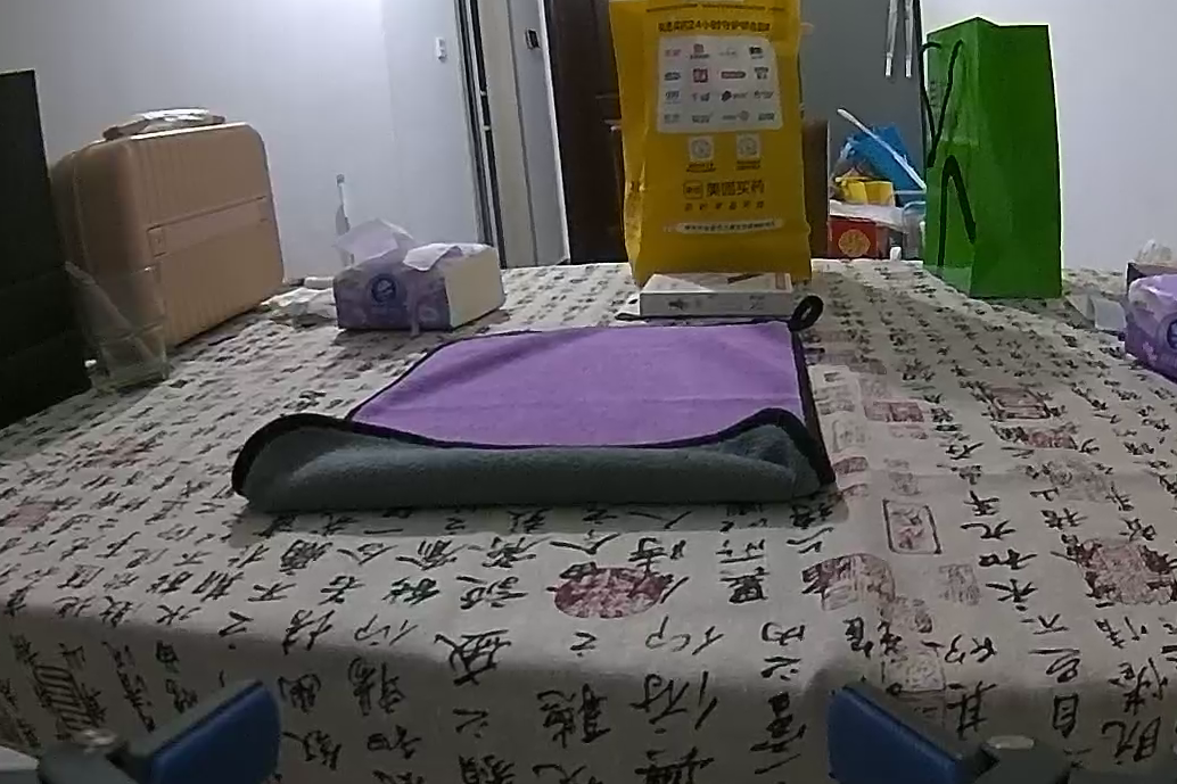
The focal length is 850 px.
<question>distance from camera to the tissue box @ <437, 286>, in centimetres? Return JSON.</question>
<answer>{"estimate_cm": 72.3}</answer>
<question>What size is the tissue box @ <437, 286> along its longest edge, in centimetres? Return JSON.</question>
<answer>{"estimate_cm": 16.1}</answer>
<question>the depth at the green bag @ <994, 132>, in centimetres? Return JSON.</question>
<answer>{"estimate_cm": 64.4}</answer>
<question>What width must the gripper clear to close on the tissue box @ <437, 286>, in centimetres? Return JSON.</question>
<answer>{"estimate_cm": 7.4}</answer>
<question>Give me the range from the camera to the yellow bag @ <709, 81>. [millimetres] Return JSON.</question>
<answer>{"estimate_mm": 703}</answer>
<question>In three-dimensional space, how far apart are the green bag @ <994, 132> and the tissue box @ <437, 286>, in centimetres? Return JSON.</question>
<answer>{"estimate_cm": 52.7}</answer>
